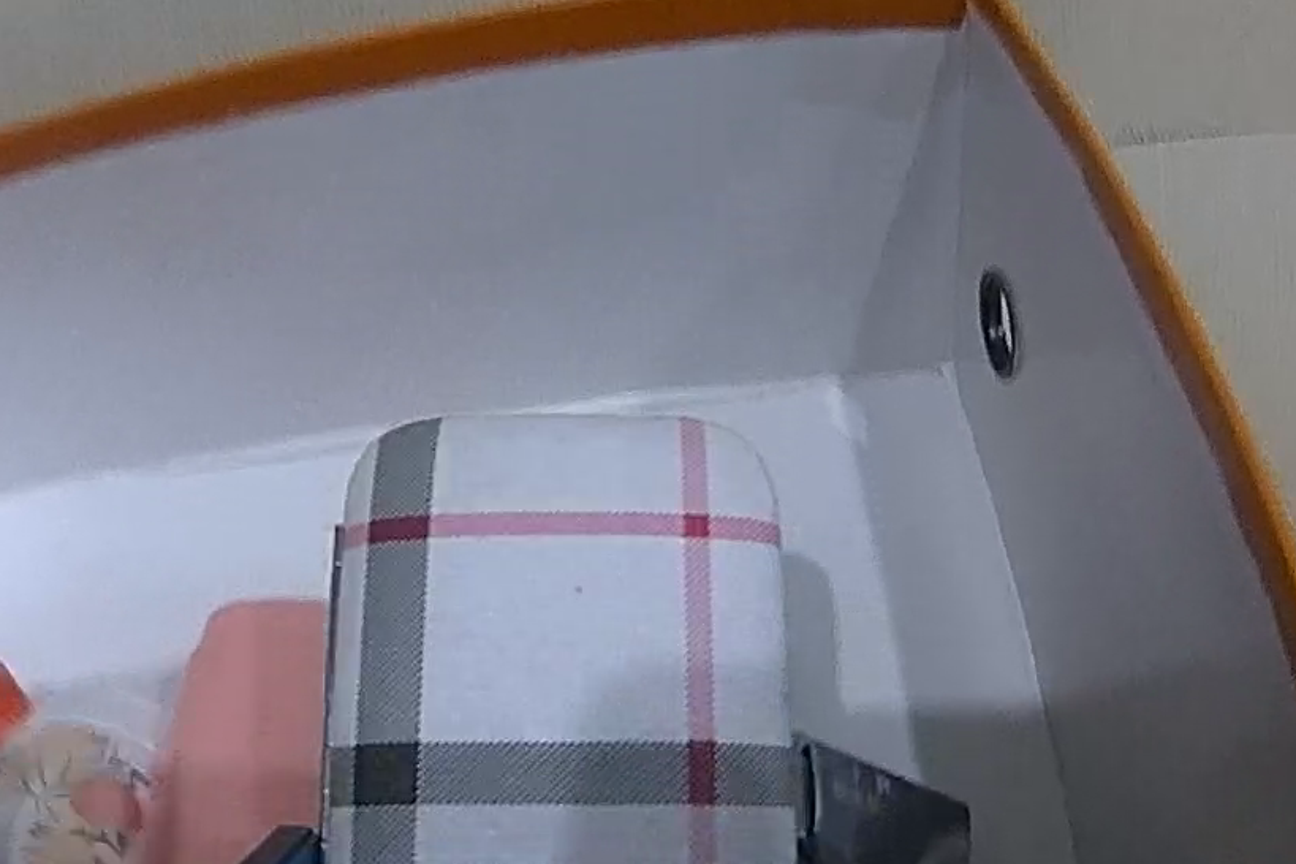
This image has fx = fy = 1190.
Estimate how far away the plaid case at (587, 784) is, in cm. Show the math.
Actual span ~ 5.3 cm
Edges: (325, 784), (798, 784)
Span in the image = 798 - 325 = 473 px
Depth = focal length * actual span / span in the image = 1190 * 5.3 / 473 = 13.3 cm
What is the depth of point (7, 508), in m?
0.32
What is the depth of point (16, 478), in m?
0.32
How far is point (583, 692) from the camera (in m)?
0.13
